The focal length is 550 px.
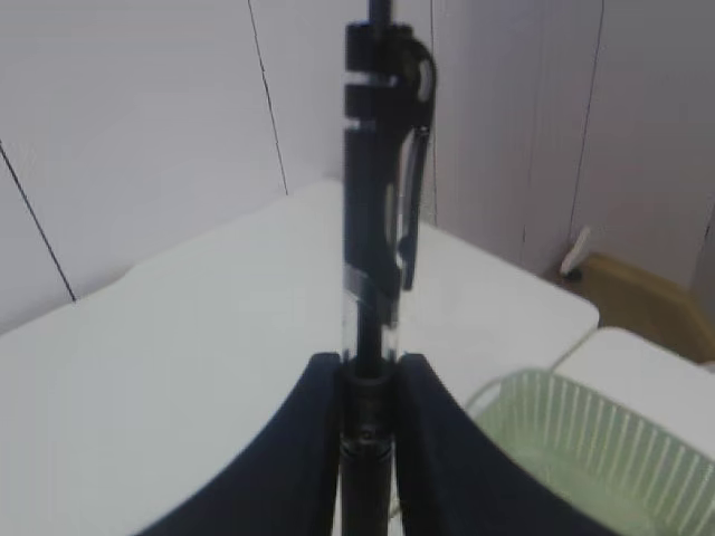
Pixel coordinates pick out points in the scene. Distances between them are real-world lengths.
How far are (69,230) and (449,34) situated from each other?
0.79m

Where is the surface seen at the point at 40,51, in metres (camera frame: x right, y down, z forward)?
(-0.399, -0.250, 0.699)

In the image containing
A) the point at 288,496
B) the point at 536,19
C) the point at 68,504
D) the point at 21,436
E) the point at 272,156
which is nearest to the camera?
the point at 288,496

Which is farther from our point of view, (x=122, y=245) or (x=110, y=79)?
(x=122, y=245)

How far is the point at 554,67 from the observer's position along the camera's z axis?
4.583ft

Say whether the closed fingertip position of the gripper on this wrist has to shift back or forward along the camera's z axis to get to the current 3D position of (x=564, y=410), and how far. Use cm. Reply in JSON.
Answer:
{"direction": "forward", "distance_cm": 39.9}

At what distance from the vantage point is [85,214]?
2.699 feet

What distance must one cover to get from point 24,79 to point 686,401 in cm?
86.3

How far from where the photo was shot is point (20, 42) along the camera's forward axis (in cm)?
68.1

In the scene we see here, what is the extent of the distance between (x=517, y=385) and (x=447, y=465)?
0.48 m

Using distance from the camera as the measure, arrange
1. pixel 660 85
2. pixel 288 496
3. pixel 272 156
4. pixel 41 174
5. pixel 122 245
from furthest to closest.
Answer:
pixel 660 85, pixel 272 156, pixel 122 245, pixel 41 174, pixel 288 496

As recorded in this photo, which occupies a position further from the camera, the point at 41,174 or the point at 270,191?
the point at 270,191

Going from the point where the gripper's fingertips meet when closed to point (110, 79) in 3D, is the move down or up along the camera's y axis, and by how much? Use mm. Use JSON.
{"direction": "up", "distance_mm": 267}

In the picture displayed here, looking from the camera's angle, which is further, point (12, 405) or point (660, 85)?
point (660, 85)

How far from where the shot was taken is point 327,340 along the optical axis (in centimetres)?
71.6

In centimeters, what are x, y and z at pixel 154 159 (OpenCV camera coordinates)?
(-31.4, -14.1, 85.3)

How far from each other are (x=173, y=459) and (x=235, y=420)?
0.07 m

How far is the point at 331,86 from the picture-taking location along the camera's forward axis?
1.00 meters

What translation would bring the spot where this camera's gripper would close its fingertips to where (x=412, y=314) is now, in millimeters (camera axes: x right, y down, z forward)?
(72, 55, 624)

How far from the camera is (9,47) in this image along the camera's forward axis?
0.68 m

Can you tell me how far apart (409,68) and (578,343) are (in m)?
0.67

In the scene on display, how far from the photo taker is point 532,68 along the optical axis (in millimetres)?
1341

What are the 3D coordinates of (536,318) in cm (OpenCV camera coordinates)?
(23.2, 8.9, 71.4)

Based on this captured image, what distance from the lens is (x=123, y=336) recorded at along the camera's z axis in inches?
29.75

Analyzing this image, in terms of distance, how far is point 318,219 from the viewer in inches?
38.19

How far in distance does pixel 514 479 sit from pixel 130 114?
2.756ft

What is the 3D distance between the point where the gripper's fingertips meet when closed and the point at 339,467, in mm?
16
